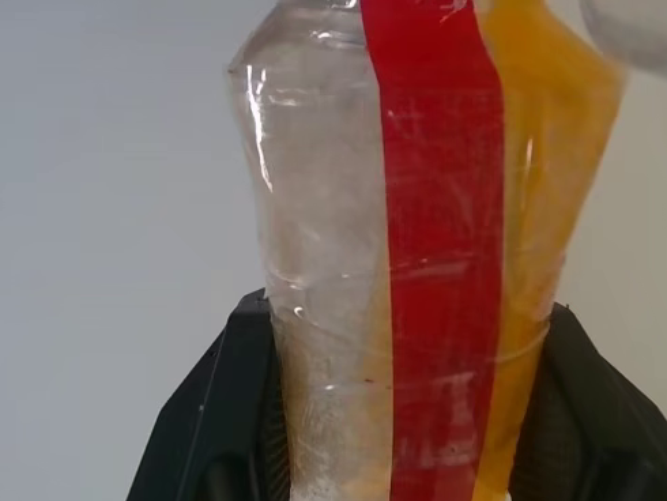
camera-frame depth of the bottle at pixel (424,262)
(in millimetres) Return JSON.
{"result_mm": 62}

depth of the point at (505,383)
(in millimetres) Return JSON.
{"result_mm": 67}

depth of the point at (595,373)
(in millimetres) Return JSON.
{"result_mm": 64}

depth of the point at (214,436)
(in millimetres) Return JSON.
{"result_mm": 62}

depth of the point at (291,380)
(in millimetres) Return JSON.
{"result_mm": 72}

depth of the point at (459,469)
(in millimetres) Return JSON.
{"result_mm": 71}

